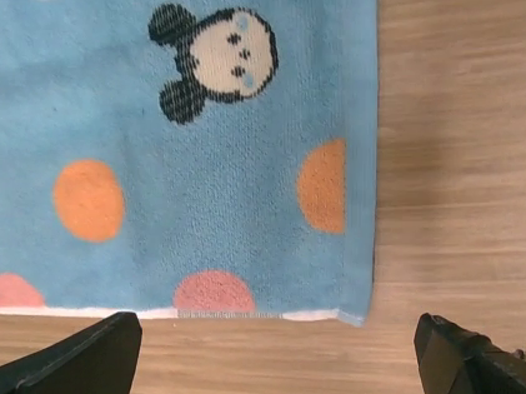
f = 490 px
> How far are you from the blue towel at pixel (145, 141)? Measure from the fingertips.
137 mm
